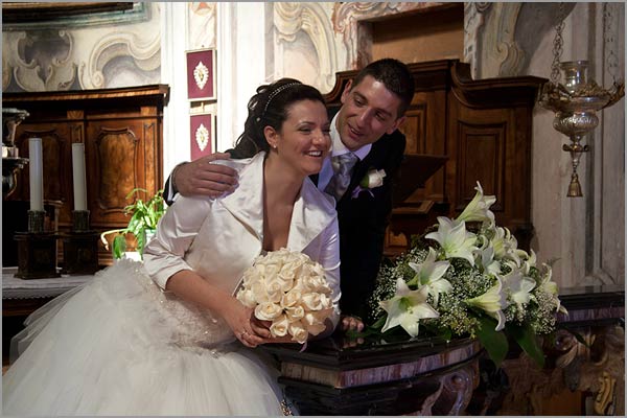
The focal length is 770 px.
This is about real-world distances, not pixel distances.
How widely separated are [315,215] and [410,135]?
450 centimetres

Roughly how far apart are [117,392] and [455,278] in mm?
1043

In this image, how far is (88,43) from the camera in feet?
31.8

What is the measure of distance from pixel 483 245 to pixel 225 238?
87cm

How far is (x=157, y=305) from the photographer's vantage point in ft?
7.57

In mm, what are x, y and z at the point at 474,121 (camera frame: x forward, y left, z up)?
(6215, -1312, 709)

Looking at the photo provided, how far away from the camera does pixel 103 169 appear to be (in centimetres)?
926

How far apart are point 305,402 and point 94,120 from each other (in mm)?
7938

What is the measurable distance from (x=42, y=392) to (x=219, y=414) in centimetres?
57

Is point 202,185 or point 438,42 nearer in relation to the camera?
point 202,185

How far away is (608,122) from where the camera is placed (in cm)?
530

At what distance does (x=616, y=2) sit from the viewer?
17.6 feet

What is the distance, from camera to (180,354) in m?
2.16

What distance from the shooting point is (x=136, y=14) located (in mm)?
9484

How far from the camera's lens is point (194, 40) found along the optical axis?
8.94m

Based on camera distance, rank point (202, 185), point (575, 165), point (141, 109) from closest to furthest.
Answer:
point (202, 185) → point (575, 165) → point (141, 109)

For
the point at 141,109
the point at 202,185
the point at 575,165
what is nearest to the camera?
the point at 202,185

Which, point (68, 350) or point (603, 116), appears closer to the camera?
point (68, 350)

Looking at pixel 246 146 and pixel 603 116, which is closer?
pixel 246 146

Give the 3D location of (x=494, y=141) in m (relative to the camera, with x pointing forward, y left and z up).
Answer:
(6.11, -1.45, 0.54)

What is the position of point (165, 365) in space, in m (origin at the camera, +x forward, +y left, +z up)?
(2.10, 0.41, -0.43)

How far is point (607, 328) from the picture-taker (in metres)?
3.35

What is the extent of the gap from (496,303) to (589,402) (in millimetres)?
1639
